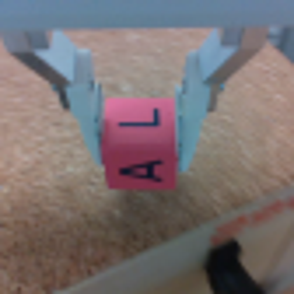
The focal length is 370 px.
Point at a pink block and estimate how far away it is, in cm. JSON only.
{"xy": [138, 152], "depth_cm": 18.6}
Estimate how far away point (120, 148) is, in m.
0.186
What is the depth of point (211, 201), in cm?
21.8
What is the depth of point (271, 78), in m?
0.285
